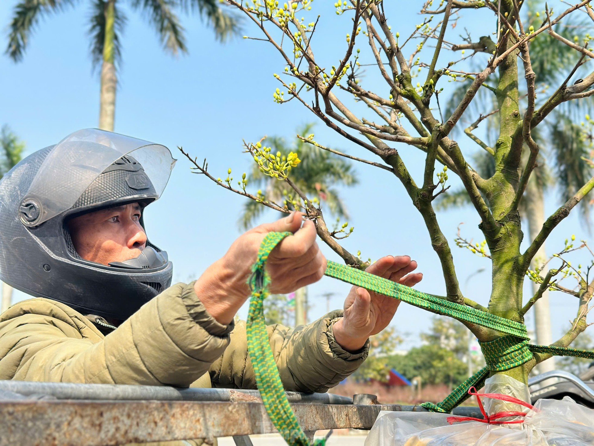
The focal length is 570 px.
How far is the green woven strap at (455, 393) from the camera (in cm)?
205.3
